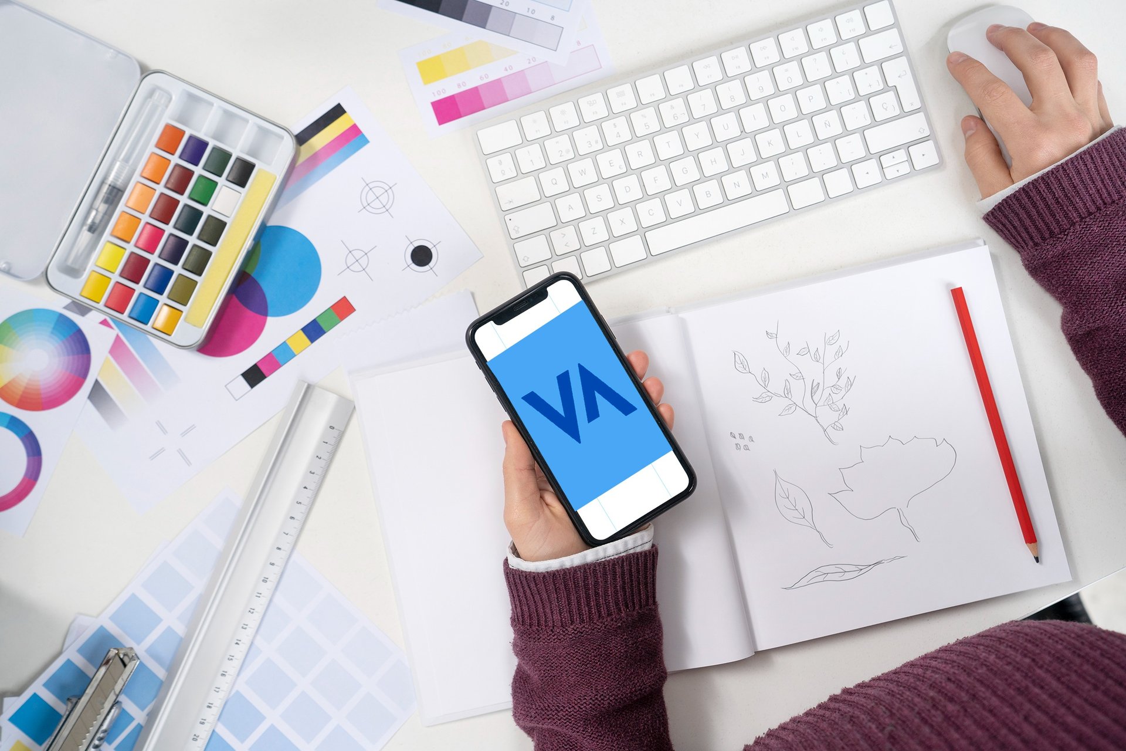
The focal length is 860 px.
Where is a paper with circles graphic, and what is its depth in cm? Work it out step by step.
Location: (278, 305)
Opposite edges: (112, 477), (413, 170)
Apparent size = √((413 − 112)² + (477 − 170)²) = 430 px
True size ≈ 27.1 cm
Depth = focal length × true size ÷ apparent size = 860 × 27.1 ÷ 430 = 54.2 cm
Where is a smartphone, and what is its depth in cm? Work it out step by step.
Location: (580, 408)
Opposite edges: (515, 297), (647, 520)
Apparent size = √((647 − 515)² + (520 − 297)²) = 259 px
True size ≈ 15.0 cm
Depth = focal length × true size ÷ apparent size = 860 × 15.0 ÷ 259 = 49.8 cm
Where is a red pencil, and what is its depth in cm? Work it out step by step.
Location: (996, 422)
Opposite edges: (955, 287), (1038, 562)
Apparent size = √((1038 − 955)² + (562 − 287)²) = 287 px
True size ≈ 17.8 cm
Depth = focal length × true size ÷ apparent size = 860 × 17.8 ÷ 287 = 53.3 cm
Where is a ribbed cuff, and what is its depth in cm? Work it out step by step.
Location: (582, 591)
Opposite edges: (512, 604), (655, 579)
Apparent size = √((655 − 512)² + (604 − 579)²) = 145 px
True size ≈ 8.3 cm
Depth = focal length × true size ÷ apparent size = 860 × 8.3 ÷ 145 = 49.2 cm
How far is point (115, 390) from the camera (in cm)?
54.3
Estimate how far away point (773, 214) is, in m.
0.537
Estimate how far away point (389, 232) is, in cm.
54.3
